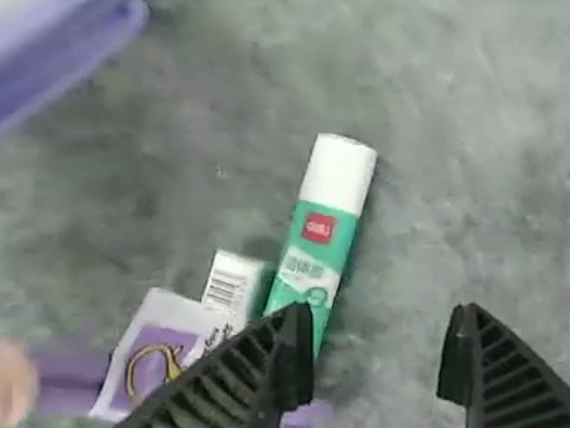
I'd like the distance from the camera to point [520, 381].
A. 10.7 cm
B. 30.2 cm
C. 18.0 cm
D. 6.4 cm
A.
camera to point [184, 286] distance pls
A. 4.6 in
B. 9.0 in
B.
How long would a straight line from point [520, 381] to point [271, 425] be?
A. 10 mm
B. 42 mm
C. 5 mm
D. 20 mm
B.
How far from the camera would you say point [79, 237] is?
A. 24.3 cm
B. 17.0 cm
A.
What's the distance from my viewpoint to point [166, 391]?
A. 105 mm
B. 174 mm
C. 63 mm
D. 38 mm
A.
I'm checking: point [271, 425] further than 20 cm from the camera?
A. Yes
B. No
B.
